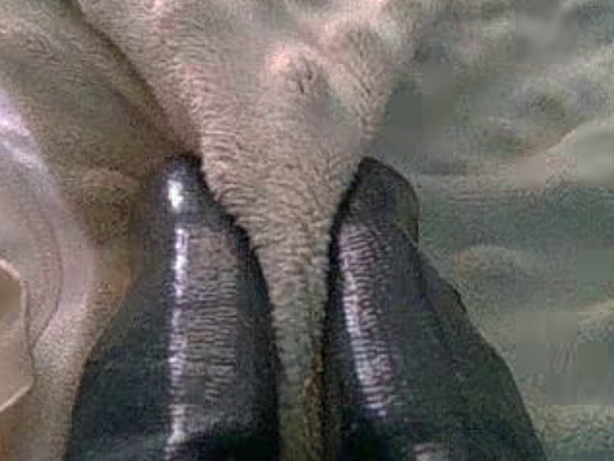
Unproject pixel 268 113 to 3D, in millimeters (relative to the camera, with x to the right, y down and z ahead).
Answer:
(-4, -13, 86)

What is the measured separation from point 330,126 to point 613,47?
9.6 cm

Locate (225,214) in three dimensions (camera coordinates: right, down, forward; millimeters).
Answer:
(-8, -1, 74)

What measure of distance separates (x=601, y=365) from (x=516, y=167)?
3.6 centimetres

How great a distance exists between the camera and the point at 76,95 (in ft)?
0.350

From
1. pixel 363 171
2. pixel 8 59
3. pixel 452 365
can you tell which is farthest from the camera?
pixel 8 59

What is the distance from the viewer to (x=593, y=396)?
0.097 meters

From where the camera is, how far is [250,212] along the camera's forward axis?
7.4 centimetres

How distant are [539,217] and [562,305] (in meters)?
0.015

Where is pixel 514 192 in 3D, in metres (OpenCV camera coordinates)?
(0.030, -0.006, 0.121)

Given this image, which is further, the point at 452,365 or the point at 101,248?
the point at 101,248

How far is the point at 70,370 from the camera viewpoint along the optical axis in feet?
0.275

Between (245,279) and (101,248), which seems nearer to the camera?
(245,279)

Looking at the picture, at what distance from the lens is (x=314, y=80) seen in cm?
9.4

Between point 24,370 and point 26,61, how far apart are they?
0.046 metres

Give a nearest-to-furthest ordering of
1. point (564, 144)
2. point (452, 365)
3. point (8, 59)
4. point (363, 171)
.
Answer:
1. point (452, 365)
2. point (363, 171)
3. point (8, 59)
4. point (564, 144)

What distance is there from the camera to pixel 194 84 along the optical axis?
0.088 metres

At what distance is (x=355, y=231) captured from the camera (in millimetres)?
75

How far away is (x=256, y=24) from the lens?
104 millimetres

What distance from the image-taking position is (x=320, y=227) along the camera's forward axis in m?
0.076

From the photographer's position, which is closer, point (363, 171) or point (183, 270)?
point (183, 270)
